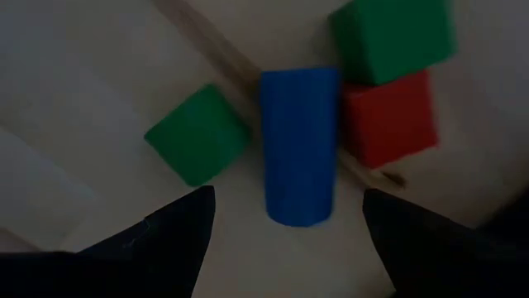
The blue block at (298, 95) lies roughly 4.0 cm from the fingertips.
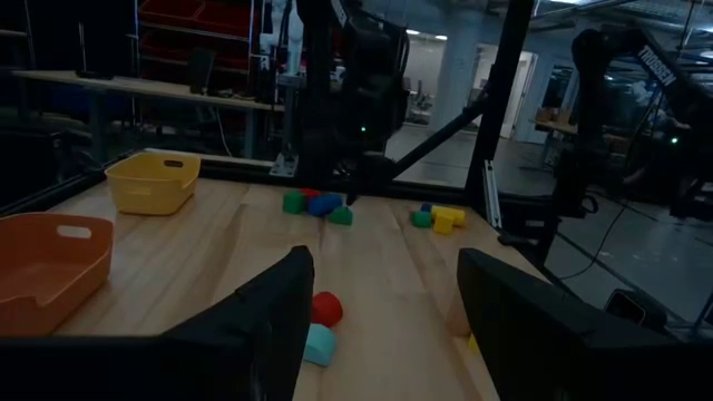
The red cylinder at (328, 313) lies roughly 27.1 cm from the fingertips.
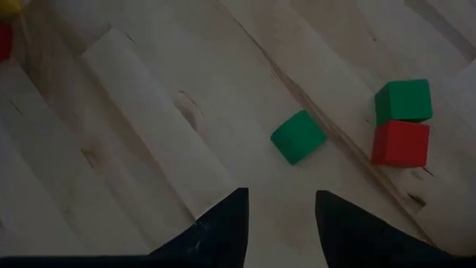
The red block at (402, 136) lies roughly 13.2 cm from the fingertips.
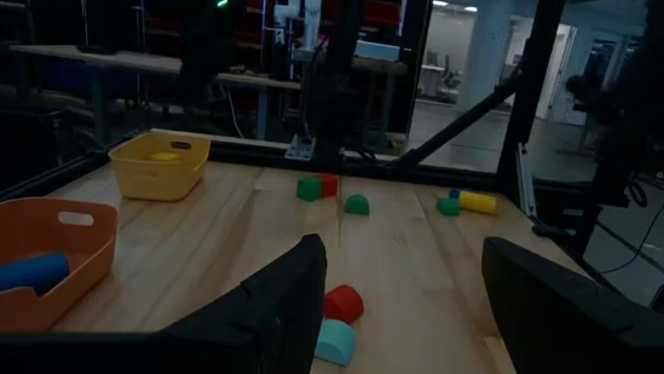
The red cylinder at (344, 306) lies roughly 26.9 cm from the fingertips.
